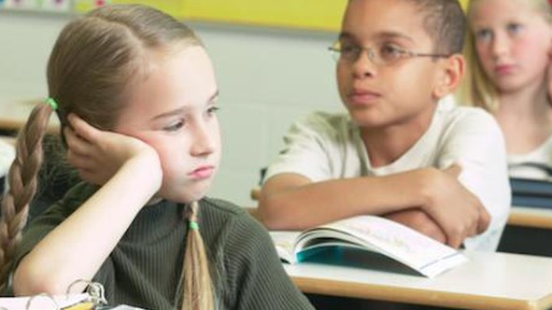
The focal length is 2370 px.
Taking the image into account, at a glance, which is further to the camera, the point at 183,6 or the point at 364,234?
the point at 183,6

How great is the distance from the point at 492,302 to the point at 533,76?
2.56m

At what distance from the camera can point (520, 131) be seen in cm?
564

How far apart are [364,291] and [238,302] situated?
43 cm

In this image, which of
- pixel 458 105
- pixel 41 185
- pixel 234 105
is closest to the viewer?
pixel 41 185

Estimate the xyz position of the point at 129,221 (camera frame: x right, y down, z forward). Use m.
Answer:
(-0.17, 0.08, 2.81)

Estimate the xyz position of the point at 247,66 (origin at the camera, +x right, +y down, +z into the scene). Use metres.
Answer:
(-0.09, -0.28, 7.45)

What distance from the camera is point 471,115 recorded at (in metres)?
4.52

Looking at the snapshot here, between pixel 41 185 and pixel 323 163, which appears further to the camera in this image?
pixel 323 163

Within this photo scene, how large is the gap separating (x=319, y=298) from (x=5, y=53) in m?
4.53

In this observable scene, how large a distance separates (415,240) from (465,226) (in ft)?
1.26

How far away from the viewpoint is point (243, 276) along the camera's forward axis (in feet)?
10.0

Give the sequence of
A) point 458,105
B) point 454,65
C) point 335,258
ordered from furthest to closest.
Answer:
point 458,105 > point 454,65 > point 335,258

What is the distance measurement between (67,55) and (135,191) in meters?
0.34

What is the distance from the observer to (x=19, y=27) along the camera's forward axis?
26.1 feet

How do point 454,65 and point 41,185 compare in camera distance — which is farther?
point 454,65

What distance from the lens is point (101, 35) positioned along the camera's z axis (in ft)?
10.2

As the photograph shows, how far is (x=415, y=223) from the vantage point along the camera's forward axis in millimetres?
4091

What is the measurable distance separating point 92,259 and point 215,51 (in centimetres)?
481

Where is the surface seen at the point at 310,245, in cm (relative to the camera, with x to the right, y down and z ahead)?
(5, 14, 374)

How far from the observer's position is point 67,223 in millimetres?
2763

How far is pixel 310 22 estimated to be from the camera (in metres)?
7.30

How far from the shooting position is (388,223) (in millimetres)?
3821
